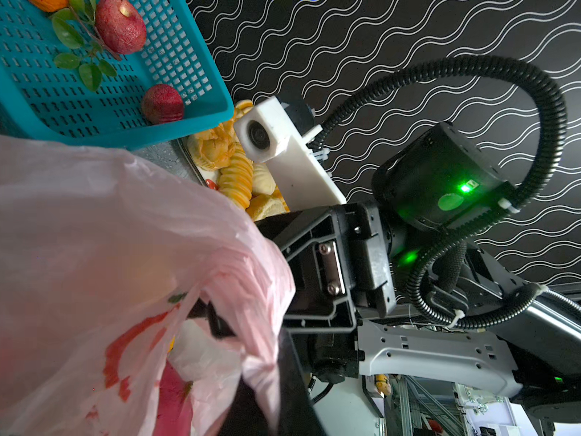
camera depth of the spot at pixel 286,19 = 460 mm
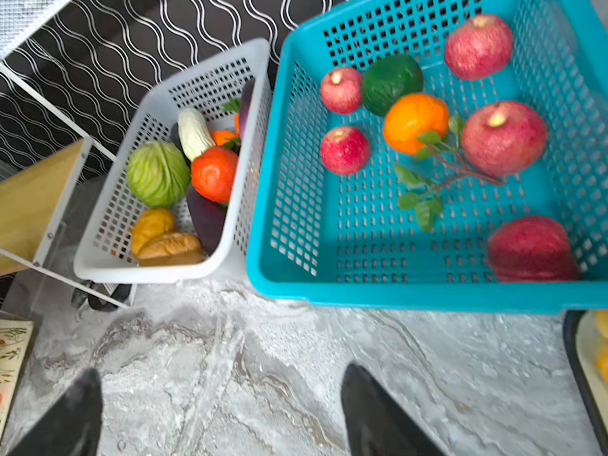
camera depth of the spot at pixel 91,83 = 538 mm
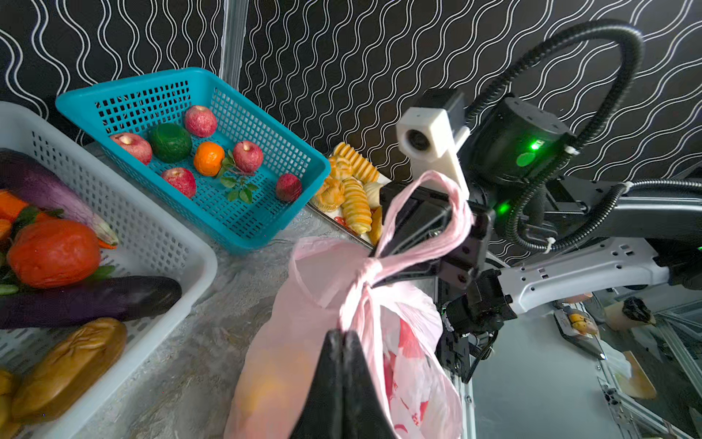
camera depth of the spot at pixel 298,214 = 537 mm
